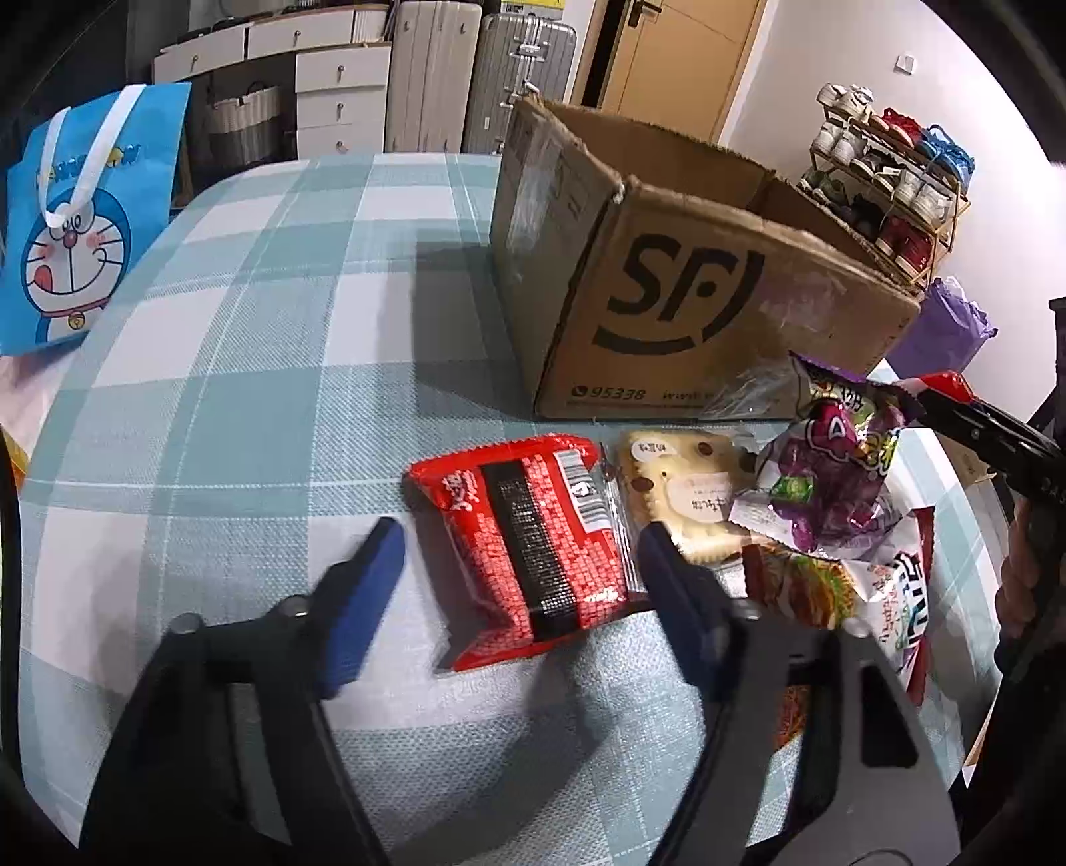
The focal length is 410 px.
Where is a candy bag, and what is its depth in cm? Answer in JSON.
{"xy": [527, 518], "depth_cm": 13.8}
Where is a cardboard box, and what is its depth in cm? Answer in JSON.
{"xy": [664, 272], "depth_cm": 13.7}
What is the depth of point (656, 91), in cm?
189.8
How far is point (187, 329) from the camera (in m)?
0.202
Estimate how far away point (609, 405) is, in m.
0.201
